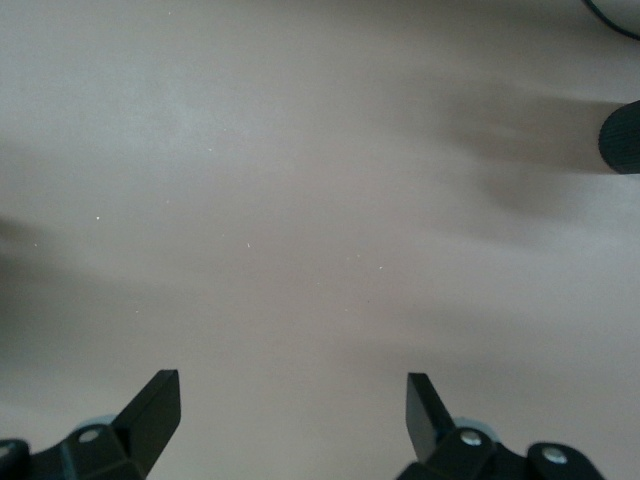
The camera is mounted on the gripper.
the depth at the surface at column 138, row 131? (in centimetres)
approximately 53.8 centimetres
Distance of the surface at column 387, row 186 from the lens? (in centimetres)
approximately 53.9 centimetres
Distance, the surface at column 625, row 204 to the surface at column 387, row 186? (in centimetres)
approximately 33.1 centimetres
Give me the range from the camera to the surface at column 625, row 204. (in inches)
approximately 20.9 inches
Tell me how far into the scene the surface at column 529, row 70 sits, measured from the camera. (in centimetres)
approximately 51.4 centimetres
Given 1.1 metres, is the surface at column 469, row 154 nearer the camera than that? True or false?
true
